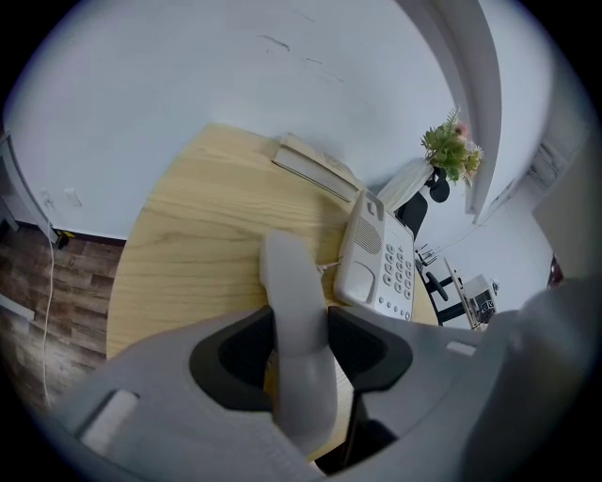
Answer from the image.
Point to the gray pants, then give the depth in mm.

No gray pants visible

handset visible? True or false?

True

